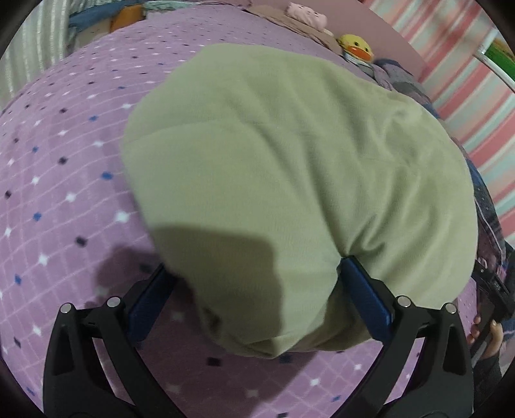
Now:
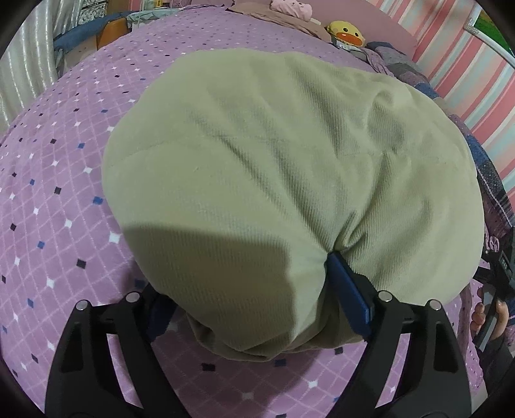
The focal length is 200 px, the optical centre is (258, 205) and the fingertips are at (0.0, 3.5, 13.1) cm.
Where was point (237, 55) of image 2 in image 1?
[266, 50]
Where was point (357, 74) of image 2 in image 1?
[378, 86]
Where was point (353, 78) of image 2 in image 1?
[376, 90]
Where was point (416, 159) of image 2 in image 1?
[428, 170]
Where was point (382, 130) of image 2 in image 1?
[398, 142]
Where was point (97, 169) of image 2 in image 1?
[110, 143]
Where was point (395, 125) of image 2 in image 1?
[409, 139]
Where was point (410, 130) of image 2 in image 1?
[421, 145]
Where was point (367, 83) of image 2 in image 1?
[386, 97]
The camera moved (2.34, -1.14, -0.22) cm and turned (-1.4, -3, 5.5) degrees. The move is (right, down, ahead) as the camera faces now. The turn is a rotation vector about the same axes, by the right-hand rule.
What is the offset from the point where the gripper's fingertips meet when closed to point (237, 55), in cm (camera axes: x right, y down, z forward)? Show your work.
Match in image 1: (266, 50)
Lens distortion: too large to triangulate
Depth ≈ 13.9 cm
Right of the camera ≈ -1.8 cm
Down from the camera ≈ -13.3 cm
From the fingertips = (right, down, depth) − fingertips = (-1.8, -13.3, 13.9) − (0.0, 3.5, 13.1) = (-1.8, -16.8, 0.8) cm
Between the fingers? no
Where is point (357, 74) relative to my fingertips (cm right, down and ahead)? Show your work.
Match in image 1: (378, 86)
Lens distortion: too large to triangulate
Depth ≈ 16.6 cm
Right of the camera ≈ 11.1 cm
Down from the camera ≈ -14.6 cm
From the fingertips = (right, down, depth) − fingertips = (11.1, -14.6, 16.6) − (0.0, 3.5, 13.1) = (11.1, -18.1, 3.5) cm
Between the fingers? no
